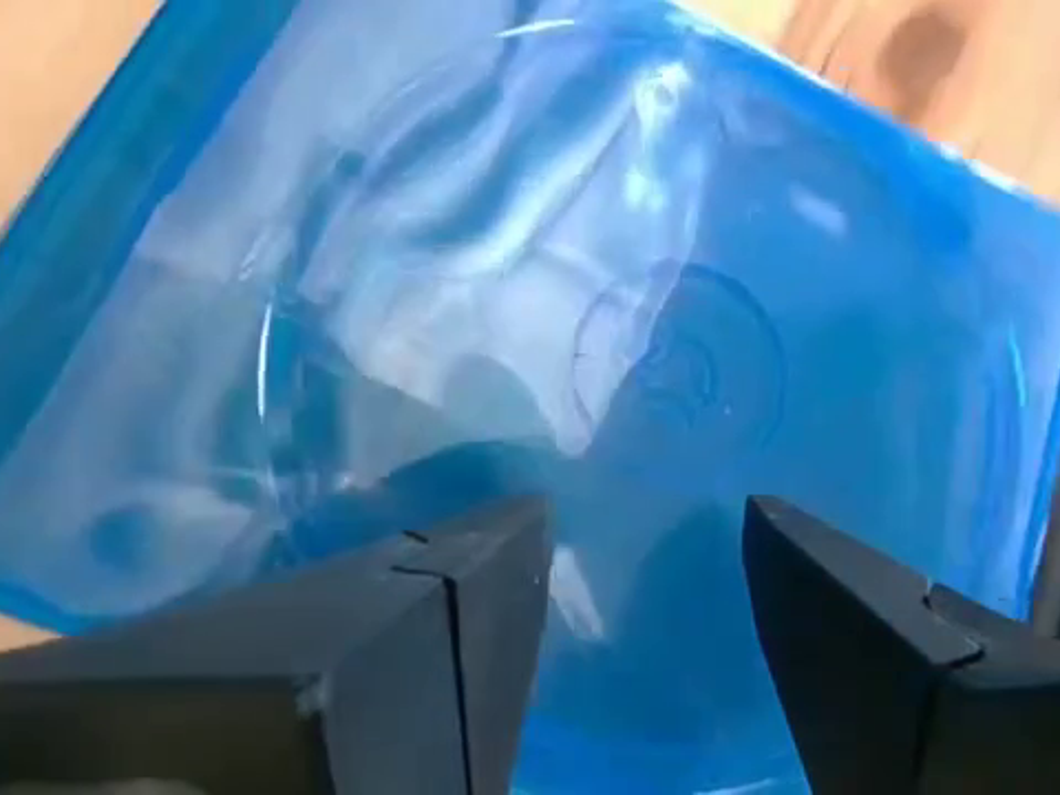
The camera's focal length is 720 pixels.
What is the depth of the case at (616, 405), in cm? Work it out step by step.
Physical size ≈ 16.8 cm
Opposite edges: (29, 198), (1039, 554)
Apparent size = √((1039 − 29)² + (554 − 198)²) = 1071 px
Depth = focal length × physical size / apparent size = 720 × 16.8 / 1071 = 11.3 cm
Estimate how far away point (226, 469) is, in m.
0.10
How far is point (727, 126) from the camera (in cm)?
12.0
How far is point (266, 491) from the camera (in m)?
0.10
